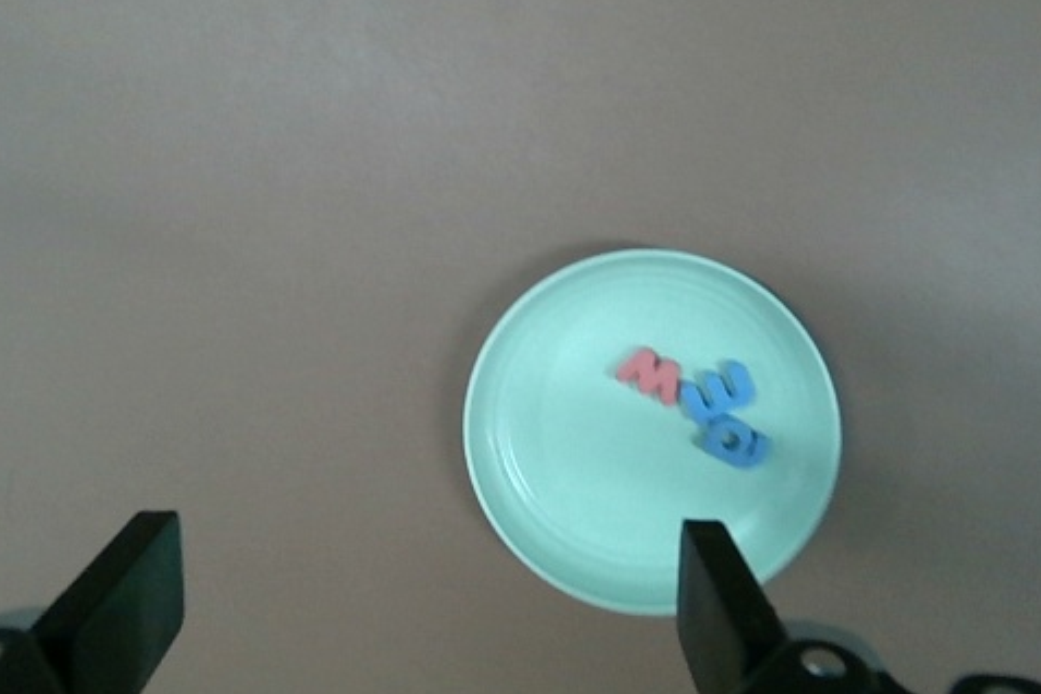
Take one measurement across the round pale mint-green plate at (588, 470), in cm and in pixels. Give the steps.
True span ~ 19.7 cm
Opposite edges: (477, 490), (823, 366)
Apparent span = sqrt((823 - 477)**2 + (490 - 366)**2) = 368 px
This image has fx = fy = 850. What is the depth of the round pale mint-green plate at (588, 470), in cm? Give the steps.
Depth = focal length * true span / apparent span = 850 * 19.7 / 368 = 45.5 cm
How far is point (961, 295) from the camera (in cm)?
45.4
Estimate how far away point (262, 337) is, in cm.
50.3
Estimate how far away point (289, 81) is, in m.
0.489
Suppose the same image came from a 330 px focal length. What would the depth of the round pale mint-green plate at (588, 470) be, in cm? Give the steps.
Depth = focal length * true span / apparent span = 330 * 19.7 / 368 = 17.7 cm
